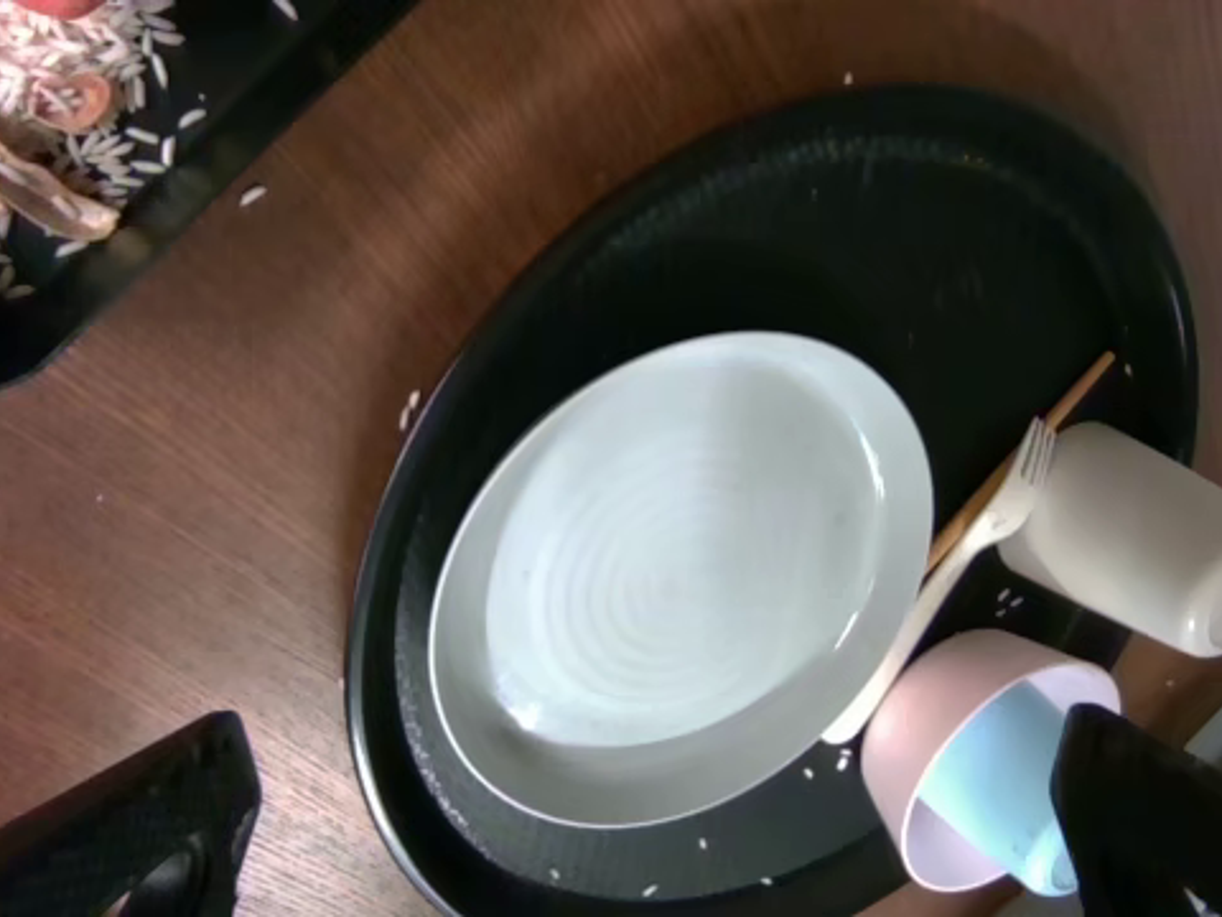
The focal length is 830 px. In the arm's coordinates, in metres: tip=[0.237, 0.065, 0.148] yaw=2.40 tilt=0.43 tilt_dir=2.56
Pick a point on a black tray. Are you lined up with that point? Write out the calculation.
Black tray: pixel (899, 225)
Spot straight below the gripper: (436, 396)
Gap right in the picture: about 0.157 m
Gap up in the picture: about 0.036 m
Picture right, in the arm's axes = (cos(yaw), sin(yaw)) = (cos(2.40), sin(2.40)) = (-0.737, 0.675)
Picture up, in the arm's axes = (-sin(yaw), cos(yaw)) = (-0.675, -0.737)
Move = gap right * picture right + gap up * picture up = 0.157 * (-0.737, 0.675) + 0.036 * (-0.675, -0.737) = (-0.140, 0.079) m
Target = tip + move = (0.237, 0.065) + (-0.140, 0.079) = (0.097, 0.144) m
Distance to move = sqrt((-0.140)^2 + 0.079^2) = 0.161 m
Lined up (within 0.02 m)? 0.161 >= 0.02, so no
